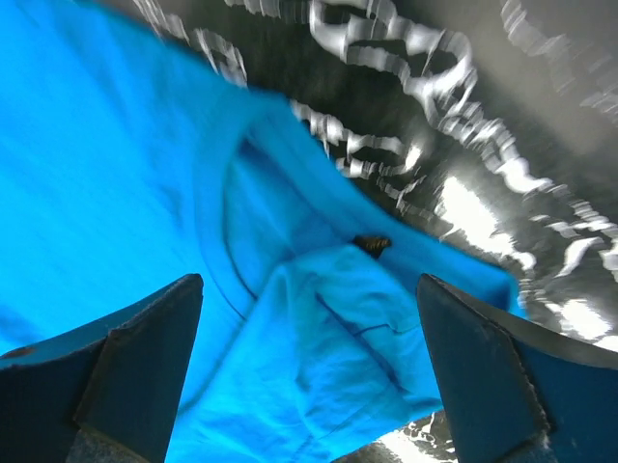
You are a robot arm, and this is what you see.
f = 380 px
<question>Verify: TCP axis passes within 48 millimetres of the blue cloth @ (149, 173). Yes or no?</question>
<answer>No</answer>
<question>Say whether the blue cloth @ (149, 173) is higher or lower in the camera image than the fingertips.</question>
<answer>Higher</answer>
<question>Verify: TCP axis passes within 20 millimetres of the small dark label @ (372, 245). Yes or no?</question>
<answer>No</answer>
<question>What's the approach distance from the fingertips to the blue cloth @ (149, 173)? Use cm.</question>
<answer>7.5 centimetres</answer>
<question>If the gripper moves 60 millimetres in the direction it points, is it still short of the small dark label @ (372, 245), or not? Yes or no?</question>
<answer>No</answer>
